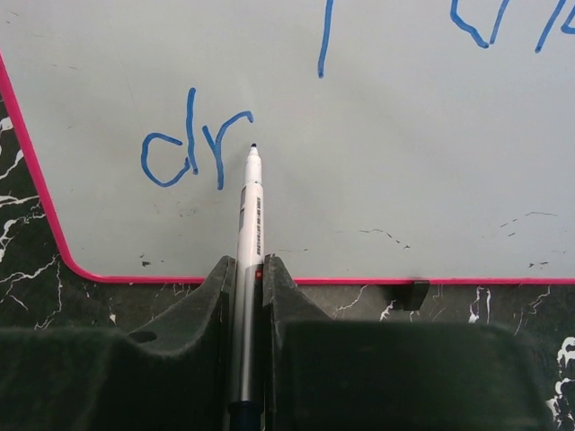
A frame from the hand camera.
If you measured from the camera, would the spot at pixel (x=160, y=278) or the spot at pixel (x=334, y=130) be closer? The spot at pixel (x=334, y=130)
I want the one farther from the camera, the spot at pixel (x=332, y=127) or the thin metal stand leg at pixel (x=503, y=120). No thin metal stand leg visible
